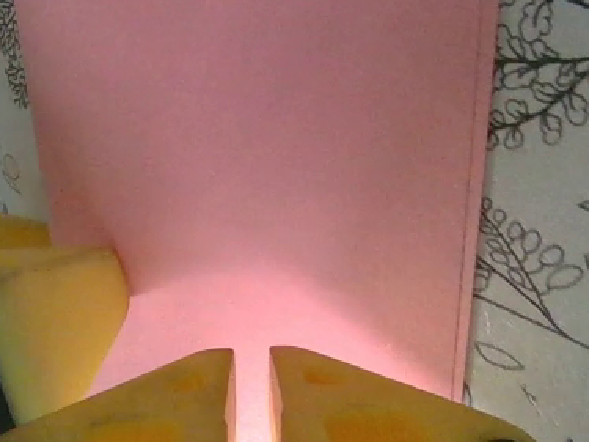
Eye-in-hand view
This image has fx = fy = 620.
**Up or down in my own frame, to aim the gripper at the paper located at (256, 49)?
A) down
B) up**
B) up

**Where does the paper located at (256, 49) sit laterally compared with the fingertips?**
right: 0.1 centimetres

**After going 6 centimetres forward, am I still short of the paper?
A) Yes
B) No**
B) No

